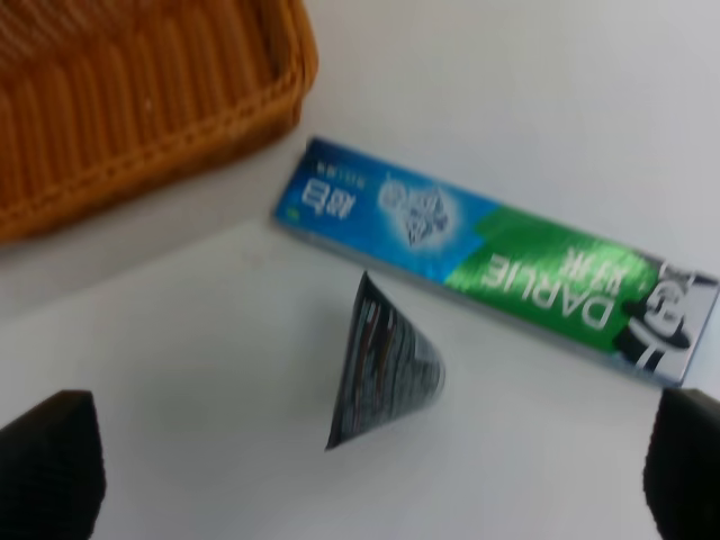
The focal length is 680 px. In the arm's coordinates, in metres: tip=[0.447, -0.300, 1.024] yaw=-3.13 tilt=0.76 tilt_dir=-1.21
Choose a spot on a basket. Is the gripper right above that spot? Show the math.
Basket: at (128, 96)
Spot straight below the gripper: (503, 472)
Error right in the image ≈ -0.236 m
Error up in the image ≈ 0.251 m
Image right, in the arm's axes = (cos(yaw), sin(yaw)) = (cos(-3.13), sin(-3.13)) = (-1.000, -0.012)
Image up, in the arm's axes = (-sin(yaw), cos(yaw)) = (0.012, -1.000)
Move = error right * image right + error up * image up = -0.236 * (-1.000, -0.012) + 0.251 * (0.012, -1.000) = (0.239, -0.248) m
New position = tip + move = (0.447, -0.300) + (0.239, -0.248) = (0.686, -0.548) m
Length of the move = sqrt(0.239^2 + (-0.248)^2) = 0.344 m
Lined up (within 0.02 m)? 0.344 >= 0.02, so no
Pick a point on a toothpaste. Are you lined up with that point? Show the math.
Toothpaste: at (623, 303)
Spot straight below the gripper: (503, 472)
Error right in the image ≈ 0.067 m
Error up in the image ≈ 0.079 m
Image right, in the arm's axes = (cos(yaw), sin(yaw)) = (cos(-3.13), sin(-3.13)) = (-1.000, -0.012)
Image up, in the arm's axes = (-sin(yaw), cos(yaw)) = (0.012, -1.000)
Move = error right * image right + error up * image up = 0.067 * (-1.000, -0.012) + 0.079 * (0.012, -1.000) = (-0.066, -0.080) m
New position = tip + move = (0.447, -0.300) + (-0.066, -0.080) = (0.381, -0.380) m
Length of the move = sqrt((-0.066)^2 + (-0.080)^2) = 0.104 m
Lined up (within 0.02 m)? 0.104 >= 0.02, so no
